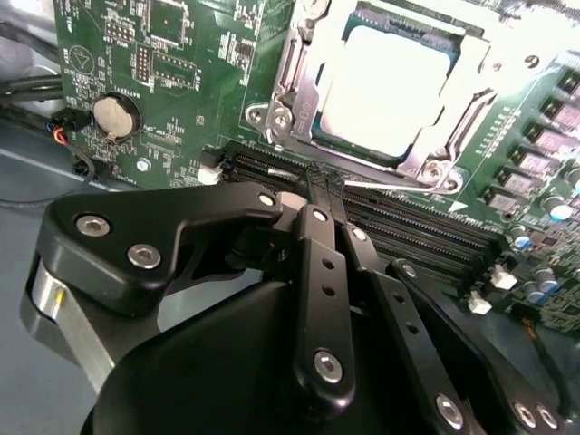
Is it the surface at x=219, y=174 or the surface at x=215, y=374 that's closer to the camera?
(A) the surface at x=215, y=374 (B) the surface at x=219, y=174
Answer:
A
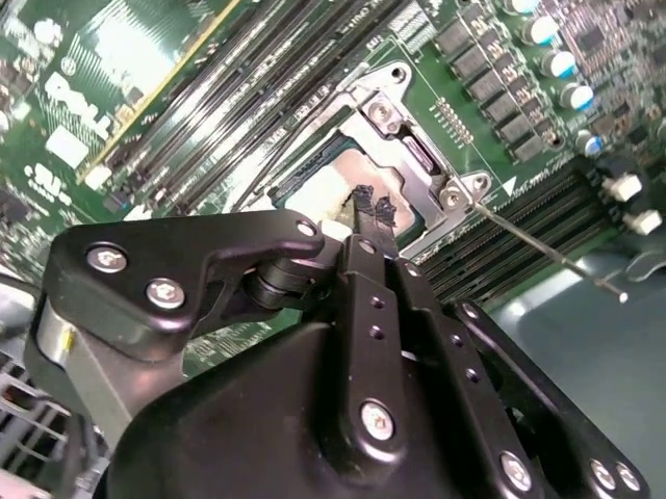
Is it the surface at x=355, y=373 or the surface at x=254, y=295 that's closer to the camera?
(A) the surface at x=254, y=295 (B) the surface at x=355, y=373
Answer:
B
